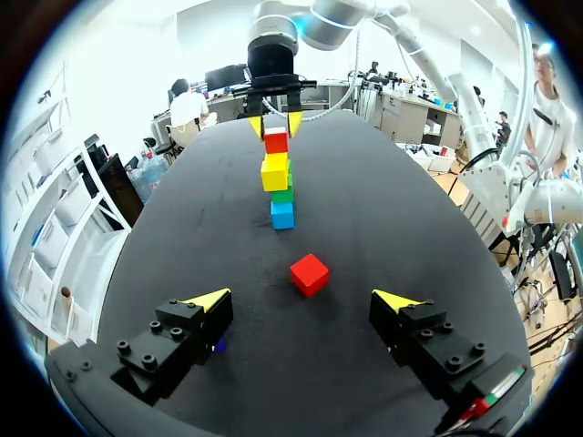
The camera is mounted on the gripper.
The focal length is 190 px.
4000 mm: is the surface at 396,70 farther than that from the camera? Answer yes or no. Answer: no
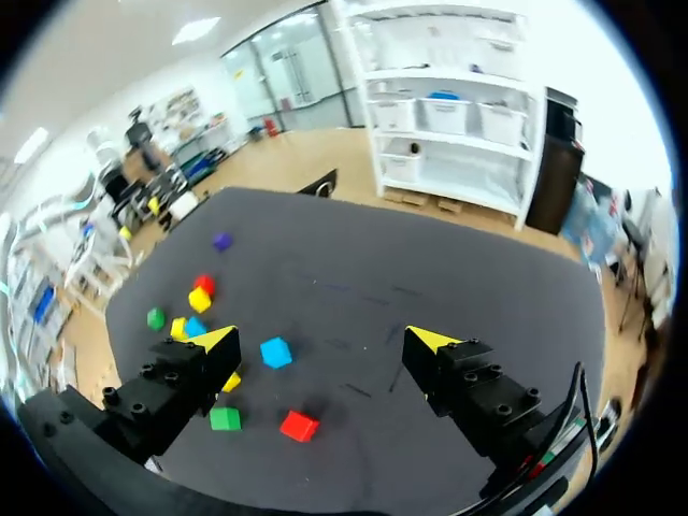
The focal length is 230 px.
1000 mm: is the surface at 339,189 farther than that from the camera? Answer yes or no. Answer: yes
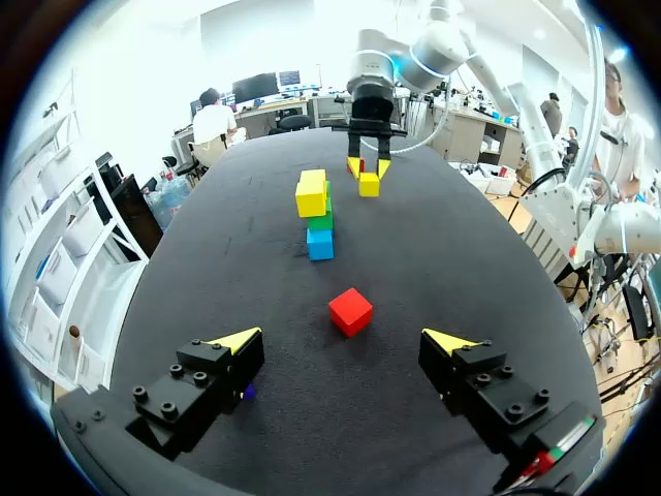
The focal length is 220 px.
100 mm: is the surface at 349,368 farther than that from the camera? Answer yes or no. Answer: yes
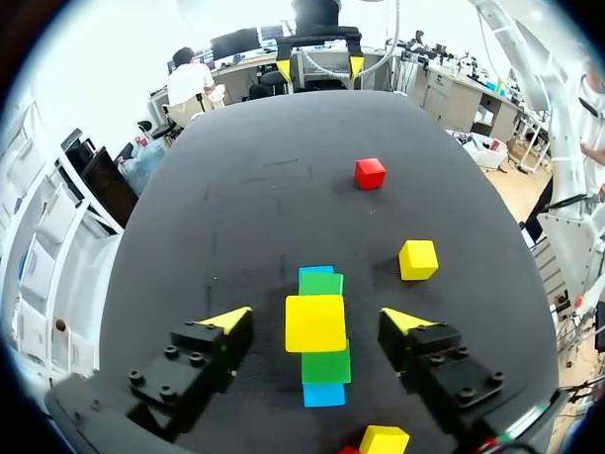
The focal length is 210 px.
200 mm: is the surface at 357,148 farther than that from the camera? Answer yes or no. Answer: yes
